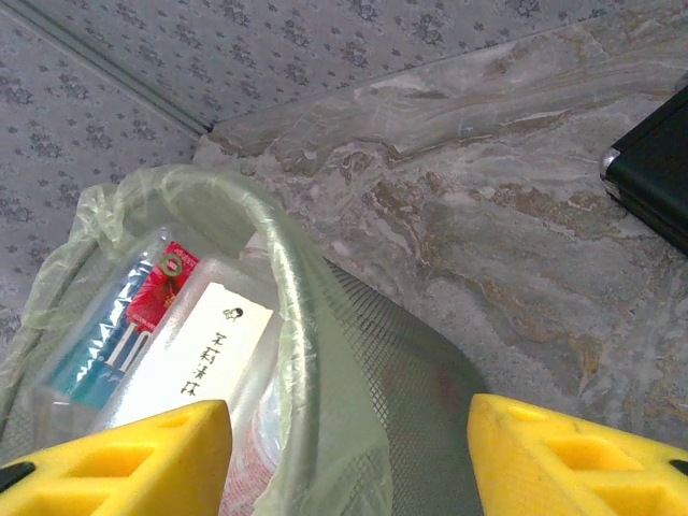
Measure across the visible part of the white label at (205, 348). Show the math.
Physical span ≈ 3.2 cm
Opposite edges: (178, 334), (244, 368)
Span in pixels = √((244 − 178)² + (368 − 334)²) = 74 px
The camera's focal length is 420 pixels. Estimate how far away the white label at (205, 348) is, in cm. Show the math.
Depth = focal length × physical span ÷ span in pixels = 420 × 3.2 ÷ 74 = 18.2 cm
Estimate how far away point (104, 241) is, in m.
0.268
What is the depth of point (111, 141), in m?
0.761
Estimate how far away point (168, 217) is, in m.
0.248
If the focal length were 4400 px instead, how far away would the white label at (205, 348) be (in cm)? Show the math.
Depth = focal length × physical span ÷ span in pixels = 4400 × 3.2 ÷ 74 = 190.3 cm
